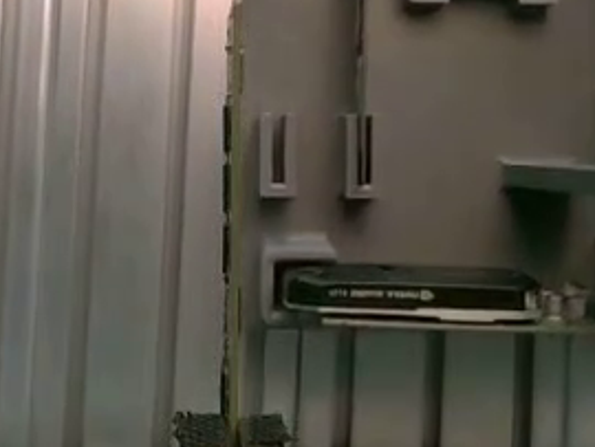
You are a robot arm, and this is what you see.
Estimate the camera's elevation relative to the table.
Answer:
15.5 inches
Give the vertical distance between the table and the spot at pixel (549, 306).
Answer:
2.7 inches
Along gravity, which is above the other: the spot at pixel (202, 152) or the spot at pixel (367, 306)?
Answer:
the spot at pixel (367, 306)
